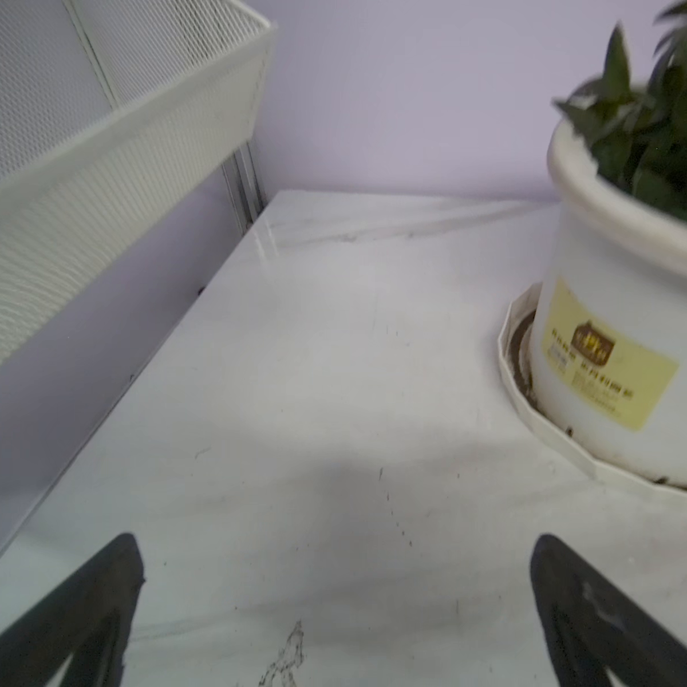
**Question:** If the end effector travels 3 cm straight along where it's pointed, does it stop short of the plant pot seen at x=662, y=368? (Y/N)
**Answer:** Y

**Question:** how much sideways and how much vertical for the gripper to target the plant pot seen at x=662, y=368
Measure in cm.
**Answer:** 13.0 right / 0.9 up

